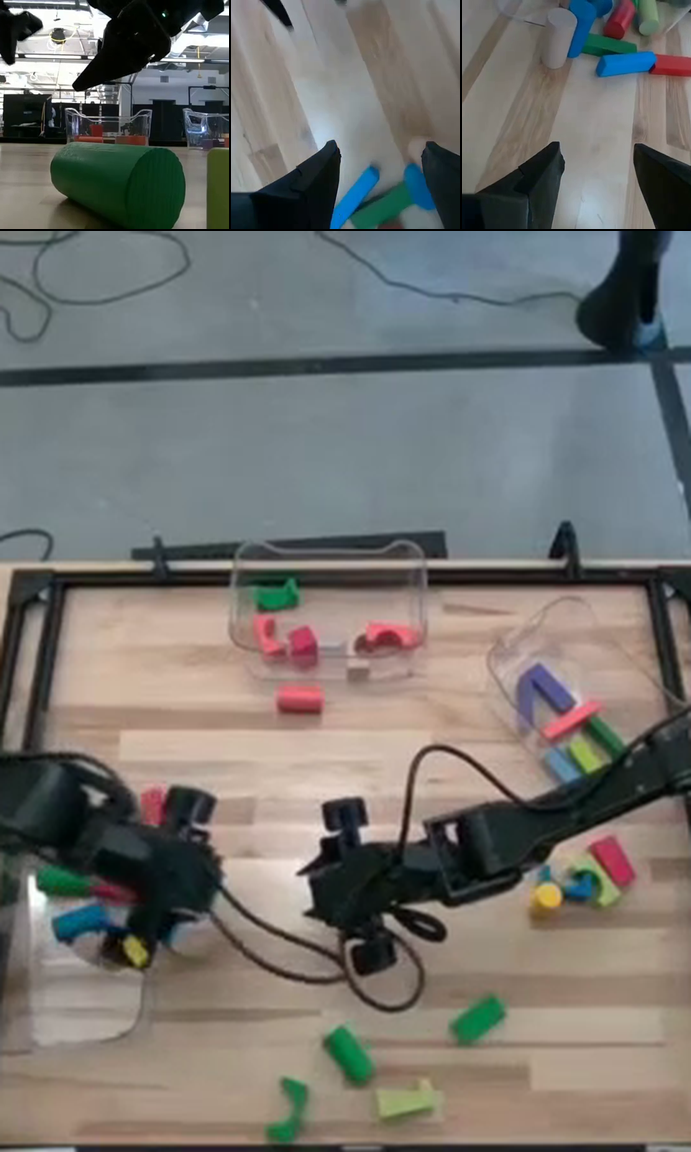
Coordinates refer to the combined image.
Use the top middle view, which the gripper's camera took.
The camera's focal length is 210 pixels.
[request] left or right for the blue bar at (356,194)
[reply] Left.
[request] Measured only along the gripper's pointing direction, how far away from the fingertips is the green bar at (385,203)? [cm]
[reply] 7.6 cm.
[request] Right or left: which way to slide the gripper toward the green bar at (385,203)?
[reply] Right.
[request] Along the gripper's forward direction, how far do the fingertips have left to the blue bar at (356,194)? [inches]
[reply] 3.0 in.
